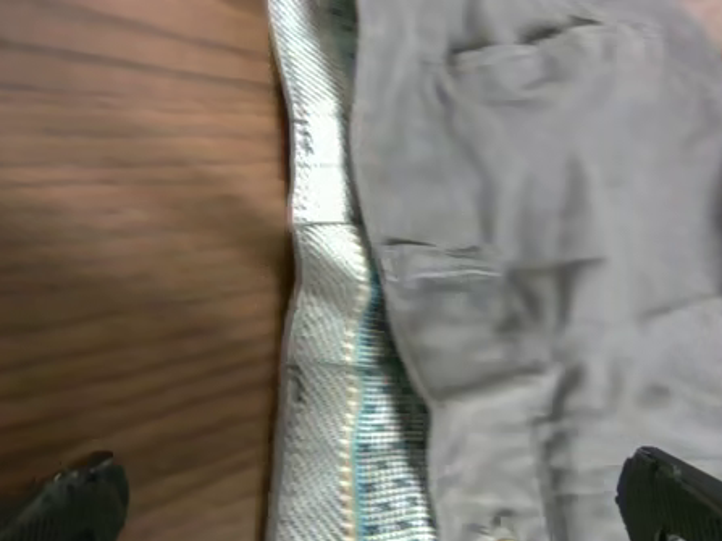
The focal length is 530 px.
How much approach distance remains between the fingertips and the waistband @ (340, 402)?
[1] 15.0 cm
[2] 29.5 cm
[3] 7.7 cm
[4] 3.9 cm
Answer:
4
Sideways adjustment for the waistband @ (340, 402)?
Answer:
0.8 cm to the left
